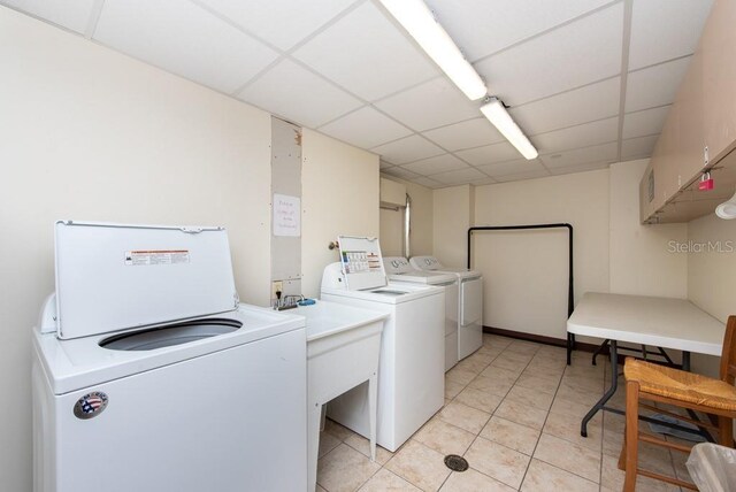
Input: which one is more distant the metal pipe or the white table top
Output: metal pipe
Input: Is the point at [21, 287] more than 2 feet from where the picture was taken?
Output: Yes
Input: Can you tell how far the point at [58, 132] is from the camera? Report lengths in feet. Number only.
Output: 4.6
